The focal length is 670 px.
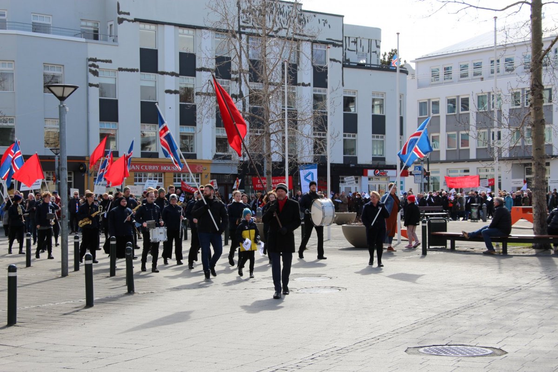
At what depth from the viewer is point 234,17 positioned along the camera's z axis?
111 feet

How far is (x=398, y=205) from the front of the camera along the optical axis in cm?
2034

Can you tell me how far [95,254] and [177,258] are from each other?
3262 mm

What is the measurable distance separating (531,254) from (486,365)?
12.4 metres

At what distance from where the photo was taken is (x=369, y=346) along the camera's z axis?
294 inches

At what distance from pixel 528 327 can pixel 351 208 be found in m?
35.2

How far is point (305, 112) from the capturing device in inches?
1786

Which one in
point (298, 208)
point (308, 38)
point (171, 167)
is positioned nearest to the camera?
point (298, 208)

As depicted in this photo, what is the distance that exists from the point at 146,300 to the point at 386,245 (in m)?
11.6

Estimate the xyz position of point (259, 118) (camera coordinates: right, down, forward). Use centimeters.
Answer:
(-94, -331, 3272)

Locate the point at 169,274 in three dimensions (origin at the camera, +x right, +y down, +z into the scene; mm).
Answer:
(-2440, 1974, 14914)

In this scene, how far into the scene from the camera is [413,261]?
1681 cm

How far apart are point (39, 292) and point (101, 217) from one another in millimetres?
8114

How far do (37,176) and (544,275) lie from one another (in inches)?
729

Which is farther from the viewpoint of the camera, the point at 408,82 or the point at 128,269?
the point at 408,82

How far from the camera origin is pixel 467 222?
38.9 metres

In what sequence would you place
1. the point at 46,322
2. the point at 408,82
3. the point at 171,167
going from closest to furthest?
the point at 46,322
the point at 171,167
the point at 408,82

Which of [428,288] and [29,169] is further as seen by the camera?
[29,169]

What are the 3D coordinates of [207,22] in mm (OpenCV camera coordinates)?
(-4959, -11388, 46500)

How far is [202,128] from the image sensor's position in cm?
4678

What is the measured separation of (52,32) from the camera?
44.4 meters

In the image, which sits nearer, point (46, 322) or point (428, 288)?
point (46, 322)

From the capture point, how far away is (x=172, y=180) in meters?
45.1
